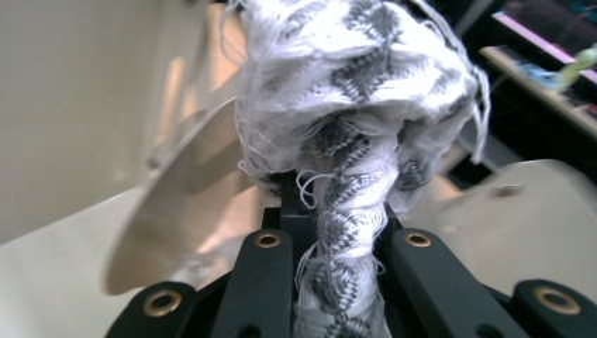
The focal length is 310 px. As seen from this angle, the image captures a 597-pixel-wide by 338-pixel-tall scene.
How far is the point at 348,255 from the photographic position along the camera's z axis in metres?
0.071

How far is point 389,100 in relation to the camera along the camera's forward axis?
70 mm

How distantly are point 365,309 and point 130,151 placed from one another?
0.778ft

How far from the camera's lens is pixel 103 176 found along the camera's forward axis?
0.729ft

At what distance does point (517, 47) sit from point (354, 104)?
76.49 inches

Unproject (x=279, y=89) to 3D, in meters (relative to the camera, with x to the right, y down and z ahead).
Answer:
(-0.004, -0.019, 0.074)

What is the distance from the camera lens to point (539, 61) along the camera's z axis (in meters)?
1.491

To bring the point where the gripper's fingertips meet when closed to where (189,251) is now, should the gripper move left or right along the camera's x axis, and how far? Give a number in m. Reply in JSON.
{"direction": "left", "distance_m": 0.084}

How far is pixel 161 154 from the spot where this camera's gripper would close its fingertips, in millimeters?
194

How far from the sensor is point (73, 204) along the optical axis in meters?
0.200

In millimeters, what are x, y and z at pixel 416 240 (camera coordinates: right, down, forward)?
(28, 17, 73)

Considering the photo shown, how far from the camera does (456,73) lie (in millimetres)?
73

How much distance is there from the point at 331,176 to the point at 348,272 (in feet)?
0.077

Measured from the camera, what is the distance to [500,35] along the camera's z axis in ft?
5.242

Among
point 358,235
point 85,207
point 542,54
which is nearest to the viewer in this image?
point 358,235

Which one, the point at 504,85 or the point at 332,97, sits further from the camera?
the point at 504,85

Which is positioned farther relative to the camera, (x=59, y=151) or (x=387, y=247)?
(x=59, y=151)

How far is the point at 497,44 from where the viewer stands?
5.276 ft

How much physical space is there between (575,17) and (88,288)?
2019mm

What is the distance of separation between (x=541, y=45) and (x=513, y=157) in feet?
1.896

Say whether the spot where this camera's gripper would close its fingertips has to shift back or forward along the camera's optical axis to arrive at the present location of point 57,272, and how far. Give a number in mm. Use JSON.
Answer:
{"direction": "forward", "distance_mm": 59}

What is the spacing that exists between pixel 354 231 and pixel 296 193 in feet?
0.070

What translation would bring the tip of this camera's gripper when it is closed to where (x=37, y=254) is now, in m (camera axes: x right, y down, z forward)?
(-0.157, 0.042, 0.060)

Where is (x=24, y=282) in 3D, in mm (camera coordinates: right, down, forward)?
(-145, 60, 162)

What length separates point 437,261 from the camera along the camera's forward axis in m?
0.064

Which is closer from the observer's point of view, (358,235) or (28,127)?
(358,235)

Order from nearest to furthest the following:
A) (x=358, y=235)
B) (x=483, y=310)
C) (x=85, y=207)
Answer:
1. (x=483, y=310)
2. (x=358, y=235)
3. (x=85, y=207)
